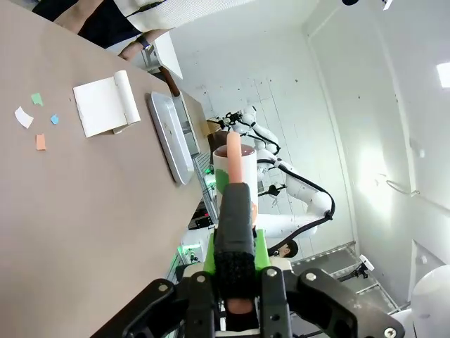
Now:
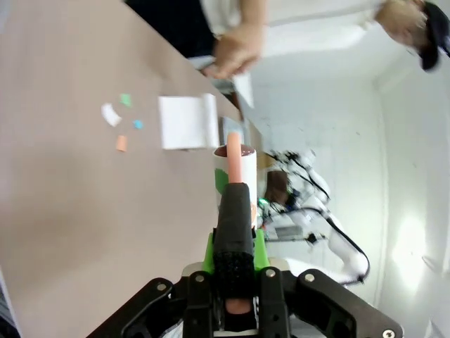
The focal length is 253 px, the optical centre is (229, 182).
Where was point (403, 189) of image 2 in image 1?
[352, 123]
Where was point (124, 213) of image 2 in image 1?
[61, 210]
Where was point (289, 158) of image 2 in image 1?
[233, 120]
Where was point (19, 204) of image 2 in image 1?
out of view
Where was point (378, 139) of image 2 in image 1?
[317, 80]
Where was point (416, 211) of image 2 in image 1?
[370, 141]
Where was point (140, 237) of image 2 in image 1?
[85, 230]
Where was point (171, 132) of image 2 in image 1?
[91, 118]
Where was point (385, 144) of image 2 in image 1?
[325, 84]
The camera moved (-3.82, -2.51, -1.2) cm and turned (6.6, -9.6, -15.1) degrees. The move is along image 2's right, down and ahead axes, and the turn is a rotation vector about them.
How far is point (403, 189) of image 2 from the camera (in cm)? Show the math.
In image 1: (352, 123)
Lens distortion: too large to triangulate
Depth by eye ~ 303.9 cm
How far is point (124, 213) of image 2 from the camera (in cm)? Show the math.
In image 1: (61, 210)
Lens distortion: too large to triangulate
Depth by eye ~ 35.1 cm
